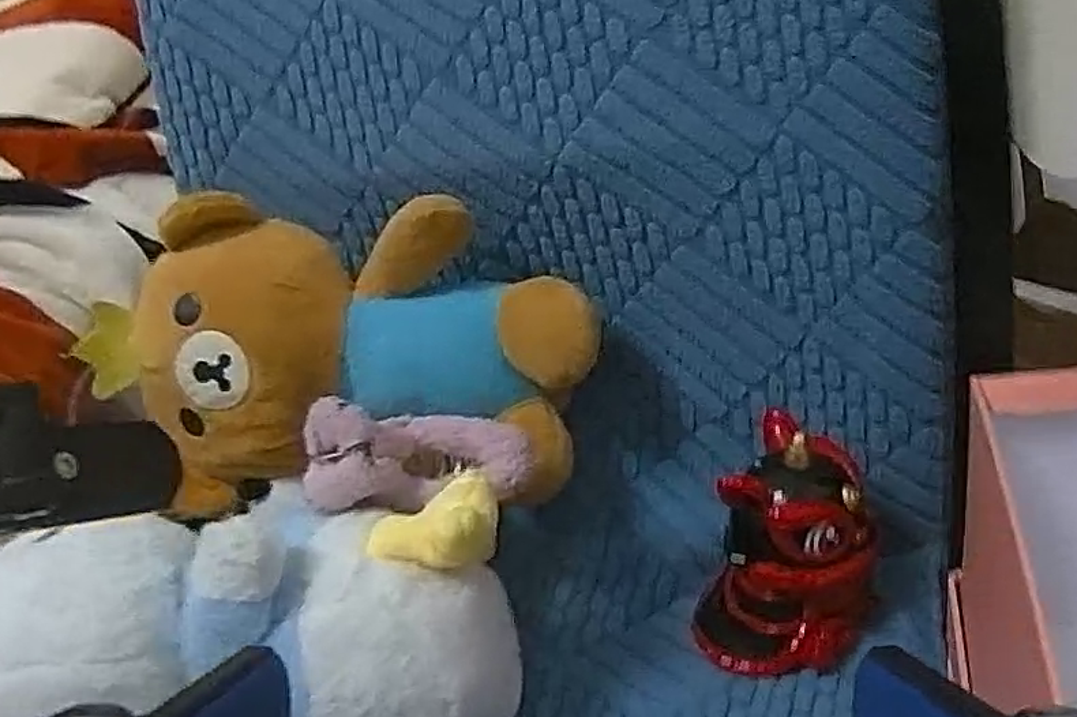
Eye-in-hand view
If this photo were flipped left-to-right, on which side would the purple hair clip appear, right or left? Answer: right
Plotting raw top-origin pixel (x, y) centers on a standard y-up chart, which point sits nearer the chart's bottom, the brown bear plush seen at (250,323) or the white-and-blue plush seen at (401,661)? Answer: the brown bear plush
If detections are sorted by top-left-origin y in ascending order, which comes first, the purple hair clip or the brown bear plush seen at (250,323)? Answer: the brown bear plush
Suppose a robot must pull the purple hair clip, not push it, so it ends up further off-centre in the image. Which side of the purple hair clip should the gripper hold, right or left? Answer: left
